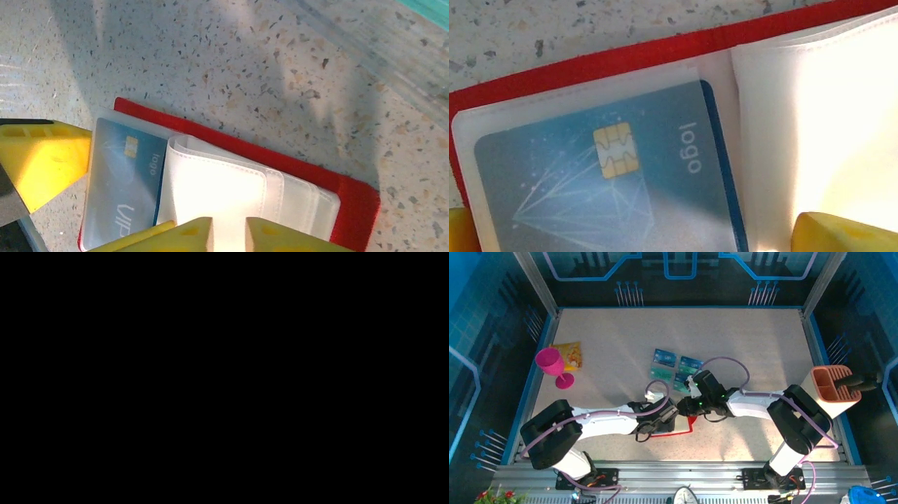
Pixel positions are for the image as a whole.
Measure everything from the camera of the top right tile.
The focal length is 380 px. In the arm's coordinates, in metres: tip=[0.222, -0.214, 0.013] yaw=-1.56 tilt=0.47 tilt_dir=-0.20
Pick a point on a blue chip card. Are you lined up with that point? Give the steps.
Blue chip card: at (611, 221)
Spot straight below the gripper: (634, 232)
Offset right in the picture ≈ -0.006 m
Offset up in the picture ≈ 0.005 m
Picture right, in the arm's axes = (cos(yaw), sin(yaw)) = (cos(-1.56), sin(-1.56)) = (0.011, -1.000)
Picture up, in the arm's axes = (-sin(yaw), cos(yaw)) = (1.000, 0.011)
Move = offset right × picture right + offset up × picture up = -0.006 × (0.011, -1.000) + 0.005 × (1.000, 0.011) = (0.005, 0.006) m
Target = tip + move = (0.222, -0.214) + (0.005, 0.006) = (0.227, -0.208) m
Length of the move = √(0.005² + 0.006²) = 0.008 m
Lined up (within 0.02 m)? 0.008 < 0.02, so yes
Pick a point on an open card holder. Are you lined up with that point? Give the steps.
Open card holder: at (572, 68)
Spot straight below the gripper: (634, 232)
Offset right in the picture ≈ -0.016 m
Offset up in the picture ≈ 0.040 m
Picture right, in the arm's axes = (cos(yaw), sin(yaw)) = (cos(-1.56), sin(-1.56)) = (0.011, -1.000)
Picture up, in the arm's axes = (-sin(yaw), cos(yaw)) = (1.000, 0.011)
Move = offset right × picture right + offset up × picture up = -0.016 × (0.011, -1.000) + 0.040 × (1.000, 0.011) = (0.040, 0.016) m
Target = tip + move = (0.222, -0.214) + (0.040, 0.016) = (0.262, -0.198) m
Length of the move = √(0.040² + 0.016²) = 0.043 m
Lined up (within 0.02 m)? 0.043 ≥ 0.02, so no
